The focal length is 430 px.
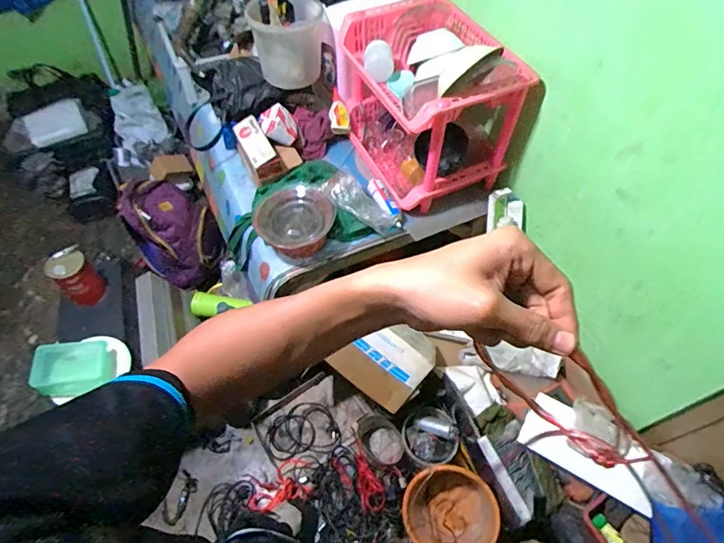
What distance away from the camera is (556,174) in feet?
3.487

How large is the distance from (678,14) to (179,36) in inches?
53.68

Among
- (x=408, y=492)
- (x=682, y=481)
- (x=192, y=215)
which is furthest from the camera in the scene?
(x=192, y=215)

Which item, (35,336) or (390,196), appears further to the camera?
(35,336)

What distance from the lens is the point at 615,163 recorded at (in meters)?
0.904

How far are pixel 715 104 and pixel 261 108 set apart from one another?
107.5cm

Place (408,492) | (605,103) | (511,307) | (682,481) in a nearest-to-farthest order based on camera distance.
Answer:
(511,307) < (605,103) < (682,481) < (408,492)

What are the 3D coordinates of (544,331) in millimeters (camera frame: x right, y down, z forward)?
(108, 35, 256)

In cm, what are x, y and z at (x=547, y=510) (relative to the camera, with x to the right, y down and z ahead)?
(48.0, 61.7, 111.8)

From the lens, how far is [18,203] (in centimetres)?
197.8

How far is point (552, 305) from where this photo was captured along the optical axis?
0.274m

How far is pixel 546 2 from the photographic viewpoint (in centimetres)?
90.2

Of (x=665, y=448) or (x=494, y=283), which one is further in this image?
(x=665, y=448)

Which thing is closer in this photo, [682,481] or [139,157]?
[682,481]

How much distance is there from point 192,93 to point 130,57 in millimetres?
892

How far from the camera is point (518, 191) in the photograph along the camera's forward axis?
1.188m

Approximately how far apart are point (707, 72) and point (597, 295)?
51.9 cm

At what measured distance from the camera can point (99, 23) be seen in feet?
5.910

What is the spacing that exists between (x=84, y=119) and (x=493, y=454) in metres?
2.137

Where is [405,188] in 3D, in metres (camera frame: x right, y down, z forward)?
(0.121, -0.233, 1.213)

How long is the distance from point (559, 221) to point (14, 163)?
2.200m

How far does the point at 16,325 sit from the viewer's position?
1715 millimetres

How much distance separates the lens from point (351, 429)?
1411 mm
